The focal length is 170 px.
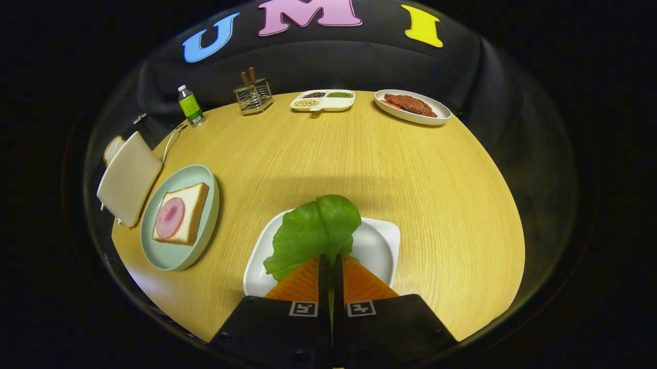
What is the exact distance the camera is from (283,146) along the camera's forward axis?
0.922 feet

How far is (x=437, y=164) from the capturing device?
9.09 inches

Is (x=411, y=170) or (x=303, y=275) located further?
(x=411, y=170)

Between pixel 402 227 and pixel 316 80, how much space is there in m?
0.604

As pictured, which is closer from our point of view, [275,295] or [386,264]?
[275,295]

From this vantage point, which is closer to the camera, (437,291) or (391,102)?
(437,291)

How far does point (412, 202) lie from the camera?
0.635 feet

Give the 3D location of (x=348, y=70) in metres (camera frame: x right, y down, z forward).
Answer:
(0.055, -0.482, 0.436)

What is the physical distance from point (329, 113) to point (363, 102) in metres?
0.119

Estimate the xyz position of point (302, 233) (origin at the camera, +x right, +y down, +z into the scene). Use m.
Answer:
(-0.029, 0.046, 0.154)

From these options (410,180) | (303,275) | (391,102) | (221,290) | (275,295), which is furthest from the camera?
(391,102)

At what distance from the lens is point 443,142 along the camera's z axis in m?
0.266

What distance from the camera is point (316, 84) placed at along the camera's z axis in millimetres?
494

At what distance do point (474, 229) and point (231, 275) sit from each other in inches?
12.17

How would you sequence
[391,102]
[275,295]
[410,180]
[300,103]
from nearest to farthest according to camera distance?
[275,295] → [410,180] → [391,102] → [300,103]

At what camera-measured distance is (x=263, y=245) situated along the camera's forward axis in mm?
165

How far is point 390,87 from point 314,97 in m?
0.312

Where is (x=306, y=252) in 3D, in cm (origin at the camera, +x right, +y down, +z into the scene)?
(-2.5, 6.5, 14.7)

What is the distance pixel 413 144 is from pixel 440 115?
0.601ft

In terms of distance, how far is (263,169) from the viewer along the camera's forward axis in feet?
0.813

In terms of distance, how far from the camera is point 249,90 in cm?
33.3

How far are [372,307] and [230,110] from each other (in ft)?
2.328

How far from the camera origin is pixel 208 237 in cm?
16.0
